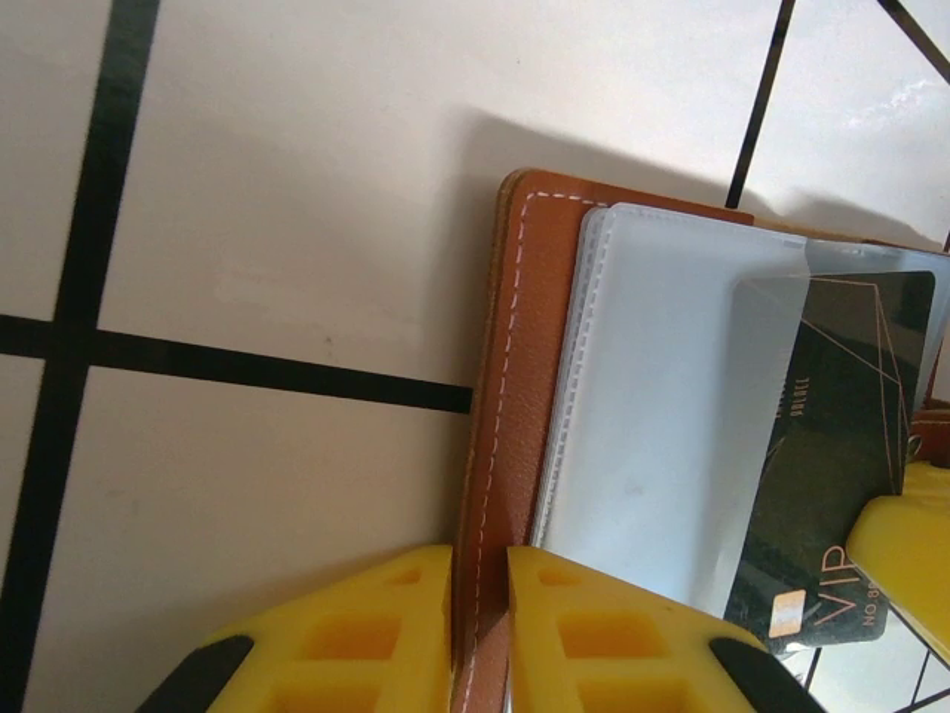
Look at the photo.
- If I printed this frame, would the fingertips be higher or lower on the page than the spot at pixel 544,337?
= lower
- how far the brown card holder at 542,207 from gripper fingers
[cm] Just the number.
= 6
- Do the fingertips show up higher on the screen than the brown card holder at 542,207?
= no
